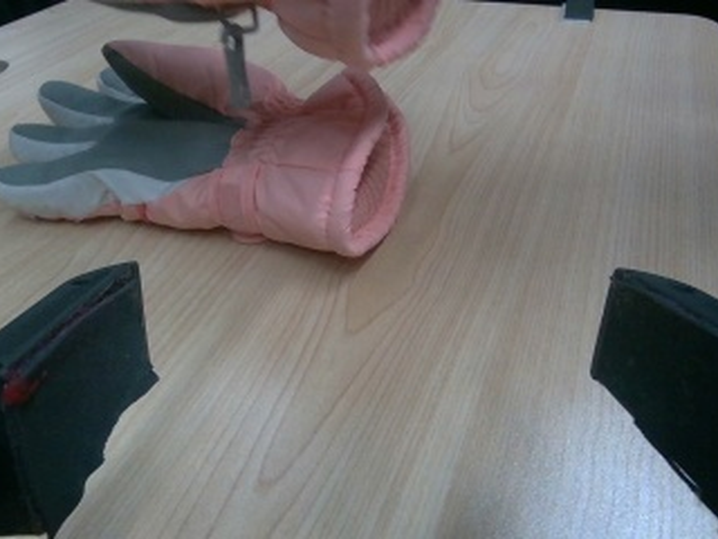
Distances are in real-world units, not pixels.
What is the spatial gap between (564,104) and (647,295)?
0.243 m

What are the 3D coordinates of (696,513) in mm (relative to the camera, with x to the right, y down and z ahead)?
(86, 62, 130)

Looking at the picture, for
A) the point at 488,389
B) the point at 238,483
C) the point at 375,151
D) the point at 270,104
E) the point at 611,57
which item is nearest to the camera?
the point at 238,483

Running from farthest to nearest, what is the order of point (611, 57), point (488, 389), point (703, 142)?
point (611, 57) → point (703, 142) → point (488, 389)

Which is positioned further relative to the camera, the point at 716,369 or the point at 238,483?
the point at 238,483

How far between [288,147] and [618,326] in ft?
0.458

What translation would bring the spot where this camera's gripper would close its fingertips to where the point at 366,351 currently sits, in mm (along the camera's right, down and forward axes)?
(1, 20, 54)

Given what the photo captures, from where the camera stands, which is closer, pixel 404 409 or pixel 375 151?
pixel 404 409

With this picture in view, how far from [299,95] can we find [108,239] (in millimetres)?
157

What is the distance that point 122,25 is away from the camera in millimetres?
435

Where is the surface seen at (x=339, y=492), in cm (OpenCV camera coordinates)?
(-0.5, 6.1, 13.3)

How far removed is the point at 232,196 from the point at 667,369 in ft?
0.516

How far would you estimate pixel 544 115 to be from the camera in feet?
0.927

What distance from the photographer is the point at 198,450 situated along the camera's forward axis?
143 mm

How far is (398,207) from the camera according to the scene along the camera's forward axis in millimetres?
211

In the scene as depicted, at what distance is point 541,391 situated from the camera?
15.5 cm

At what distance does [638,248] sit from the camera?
0.201 meters

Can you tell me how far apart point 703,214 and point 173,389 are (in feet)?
0.735

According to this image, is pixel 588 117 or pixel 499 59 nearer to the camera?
pixel 588 117

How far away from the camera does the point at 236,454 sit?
0.141m

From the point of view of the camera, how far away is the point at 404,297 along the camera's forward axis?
18.5 centimetres

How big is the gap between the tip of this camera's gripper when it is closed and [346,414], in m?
0.052

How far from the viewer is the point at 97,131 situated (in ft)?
0.791

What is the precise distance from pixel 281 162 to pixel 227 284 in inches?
2.07

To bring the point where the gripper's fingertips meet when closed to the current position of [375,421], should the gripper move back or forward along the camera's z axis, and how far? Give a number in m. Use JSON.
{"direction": "forward", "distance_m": 0.035}

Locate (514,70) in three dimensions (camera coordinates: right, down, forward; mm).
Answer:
(102, -131, 329)

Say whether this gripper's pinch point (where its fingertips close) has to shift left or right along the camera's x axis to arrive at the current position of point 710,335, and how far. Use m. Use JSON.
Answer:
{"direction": "right", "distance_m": 0.048}
